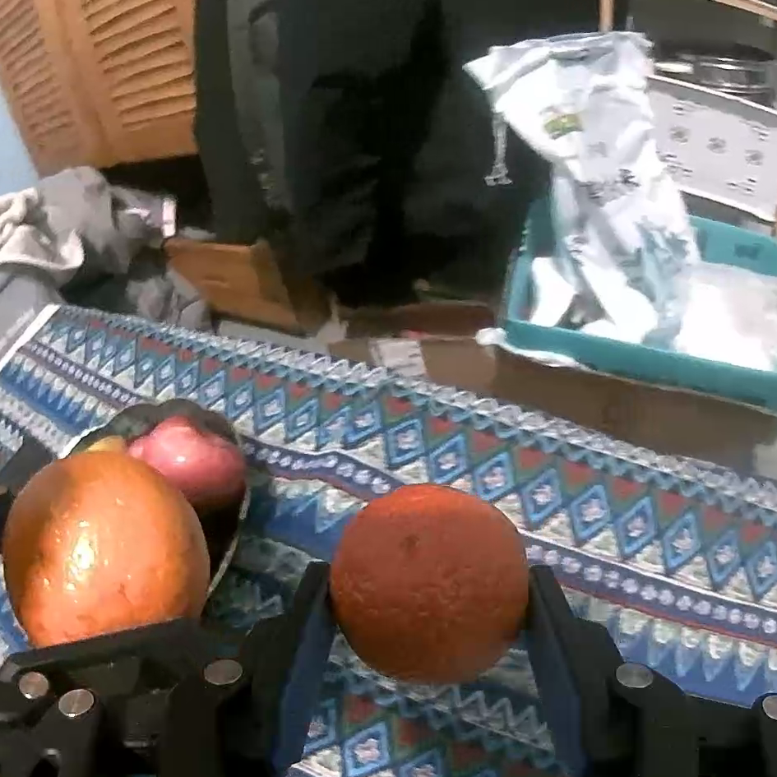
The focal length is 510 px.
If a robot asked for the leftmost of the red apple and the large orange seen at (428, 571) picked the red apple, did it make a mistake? No
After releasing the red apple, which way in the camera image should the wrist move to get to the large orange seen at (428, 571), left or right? Right
